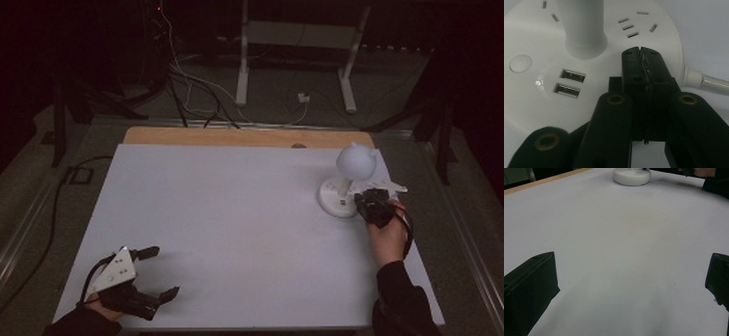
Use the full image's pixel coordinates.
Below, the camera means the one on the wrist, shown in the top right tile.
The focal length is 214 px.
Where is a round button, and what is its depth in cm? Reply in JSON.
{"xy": [520, 62], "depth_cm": 11.9}
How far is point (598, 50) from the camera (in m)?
0.12
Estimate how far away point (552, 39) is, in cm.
12.8
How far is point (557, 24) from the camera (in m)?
0.13
